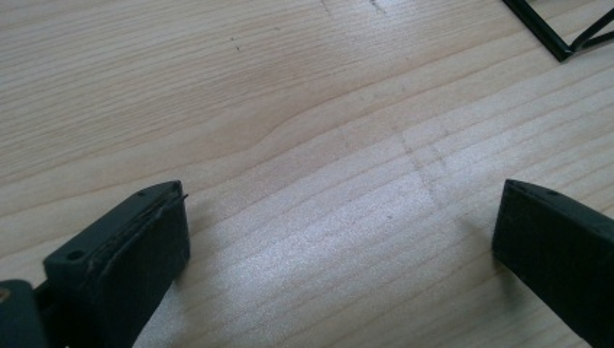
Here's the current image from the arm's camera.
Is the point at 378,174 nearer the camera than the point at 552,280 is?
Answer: No
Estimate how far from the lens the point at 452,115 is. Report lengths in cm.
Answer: 12 cm
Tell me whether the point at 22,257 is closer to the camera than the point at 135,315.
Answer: No
